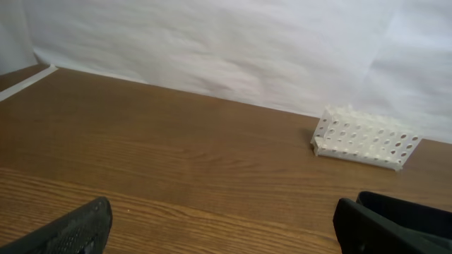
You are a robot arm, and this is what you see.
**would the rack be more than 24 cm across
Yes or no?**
no

